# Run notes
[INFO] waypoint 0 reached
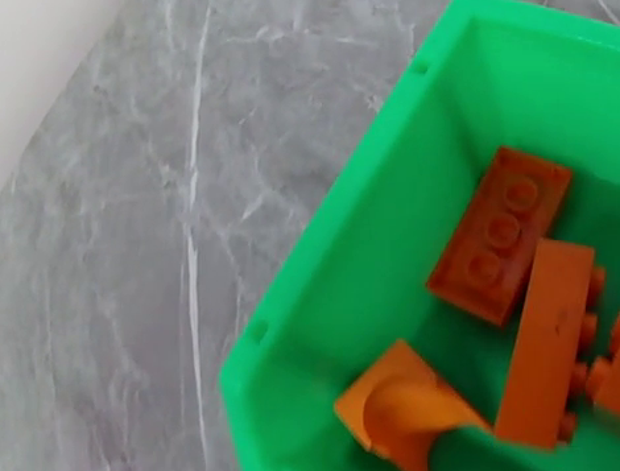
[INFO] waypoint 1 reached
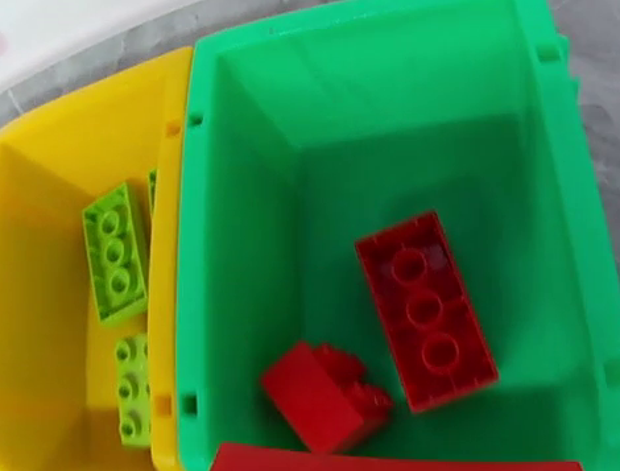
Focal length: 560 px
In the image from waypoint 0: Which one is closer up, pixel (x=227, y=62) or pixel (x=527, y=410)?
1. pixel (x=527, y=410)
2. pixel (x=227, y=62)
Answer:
1
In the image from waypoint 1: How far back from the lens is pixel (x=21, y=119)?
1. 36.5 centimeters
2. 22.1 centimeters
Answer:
2
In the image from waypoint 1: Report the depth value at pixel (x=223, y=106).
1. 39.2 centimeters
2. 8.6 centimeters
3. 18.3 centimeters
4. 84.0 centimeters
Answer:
3
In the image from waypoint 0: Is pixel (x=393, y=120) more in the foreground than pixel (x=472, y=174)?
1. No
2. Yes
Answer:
2
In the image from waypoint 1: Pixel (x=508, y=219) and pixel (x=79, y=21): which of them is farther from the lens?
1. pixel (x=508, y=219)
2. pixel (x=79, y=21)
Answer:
2
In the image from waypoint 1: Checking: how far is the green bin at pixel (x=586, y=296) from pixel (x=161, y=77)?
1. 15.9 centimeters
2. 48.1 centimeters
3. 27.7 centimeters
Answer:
1
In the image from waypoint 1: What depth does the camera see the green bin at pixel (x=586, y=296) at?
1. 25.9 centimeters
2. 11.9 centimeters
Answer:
2
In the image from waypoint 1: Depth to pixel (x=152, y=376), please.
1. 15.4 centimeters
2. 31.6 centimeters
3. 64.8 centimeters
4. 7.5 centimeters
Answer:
1
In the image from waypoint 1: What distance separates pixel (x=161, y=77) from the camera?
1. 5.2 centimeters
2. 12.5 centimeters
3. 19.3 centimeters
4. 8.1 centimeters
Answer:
3
